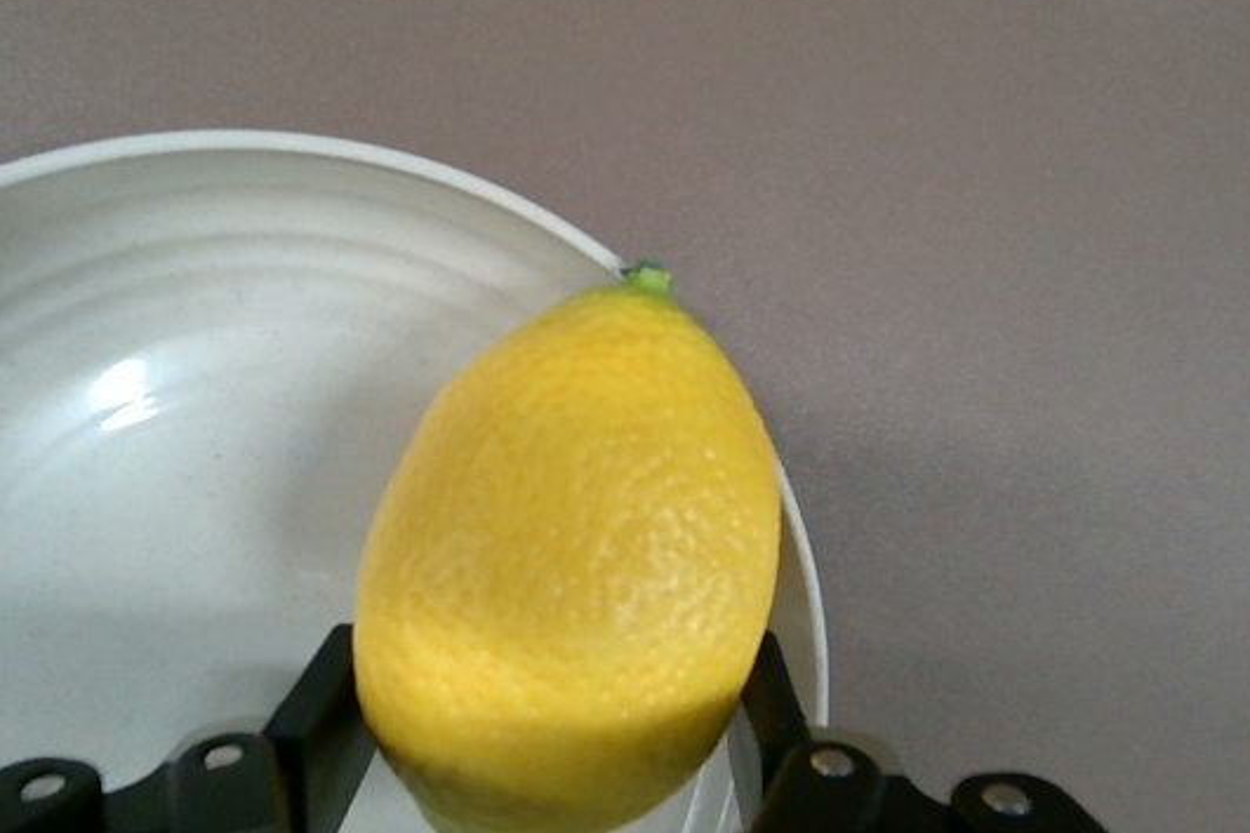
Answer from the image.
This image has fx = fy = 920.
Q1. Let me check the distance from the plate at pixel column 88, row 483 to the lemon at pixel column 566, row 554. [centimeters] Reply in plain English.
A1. Measured point to point, the plate at pixel column 88, row 483 and the lemon at pixel column 566, row 554 are 8.6 centimeters apart.

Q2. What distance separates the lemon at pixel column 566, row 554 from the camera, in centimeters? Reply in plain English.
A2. In camera coordinates, the lemon at pixel column 566, row 554 has a depth of 11.8 centimeters.

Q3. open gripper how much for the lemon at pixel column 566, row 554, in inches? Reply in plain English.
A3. The lemon at pixel column 566, row 554 measures 2.7 inches across.

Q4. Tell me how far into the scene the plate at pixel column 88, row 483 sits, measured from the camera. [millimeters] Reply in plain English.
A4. From the lens, the plate at pixel column 88, row 483 is about 148 millimeters away.

